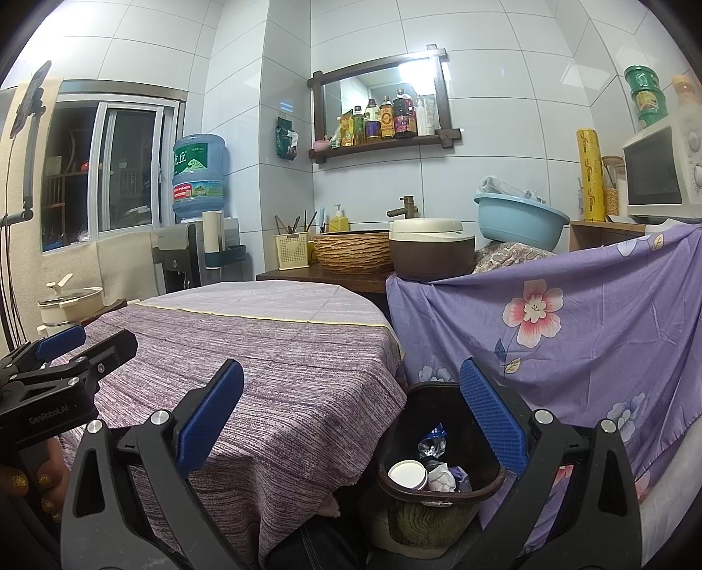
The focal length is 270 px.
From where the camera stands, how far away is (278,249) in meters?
1.137

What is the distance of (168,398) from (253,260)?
960 millimetres

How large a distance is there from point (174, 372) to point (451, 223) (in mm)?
803

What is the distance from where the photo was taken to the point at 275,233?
117.3 cm

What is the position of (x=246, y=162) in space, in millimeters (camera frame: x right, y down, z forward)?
(-470, -546, 1065)

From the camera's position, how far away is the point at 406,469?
35.0cm

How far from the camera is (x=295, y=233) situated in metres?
1.137

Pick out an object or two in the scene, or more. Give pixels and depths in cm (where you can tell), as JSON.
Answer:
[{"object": "trash bin", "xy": [439, 491]}, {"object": "white cup", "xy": [408, 475], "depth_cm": 33.9}]

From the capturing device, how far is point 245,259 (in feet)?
3.883

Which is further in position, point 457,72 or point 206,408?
point 457,72

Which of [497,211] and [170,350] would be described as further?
[497,211]

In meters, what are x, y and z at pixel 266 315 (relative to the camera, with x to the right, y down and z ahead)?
(-0.185, 0.069, 0.570)

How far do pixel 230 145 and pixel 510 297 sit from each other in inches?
51.39

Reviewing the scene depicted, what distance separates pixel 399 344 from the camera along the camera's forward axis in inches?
19.98

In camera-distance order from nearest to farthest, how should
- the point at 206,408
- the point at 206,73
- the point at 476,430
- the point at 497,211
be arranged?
the point at 206,408 < the point at 476,430 < the point at 497,211 < the point at 206,73

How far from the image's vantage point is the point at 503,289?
1.921ft

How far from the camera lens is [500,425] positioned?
7.2 cm

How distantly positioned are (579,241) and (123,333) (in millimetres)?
1335
